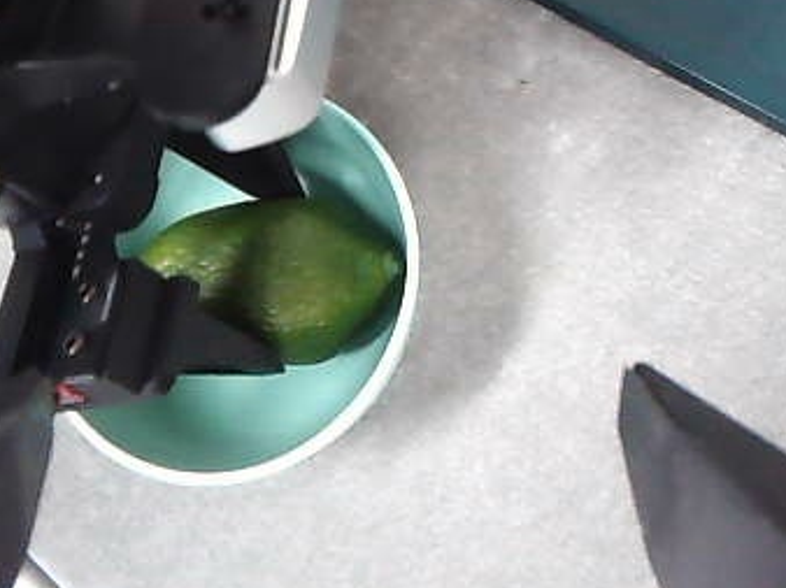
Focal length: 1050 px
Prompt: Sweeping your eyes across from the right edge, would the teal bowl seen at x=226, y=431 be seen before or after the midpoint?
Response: After

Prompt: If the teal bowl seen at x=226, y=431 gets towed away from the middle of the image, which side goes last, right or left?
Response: Right

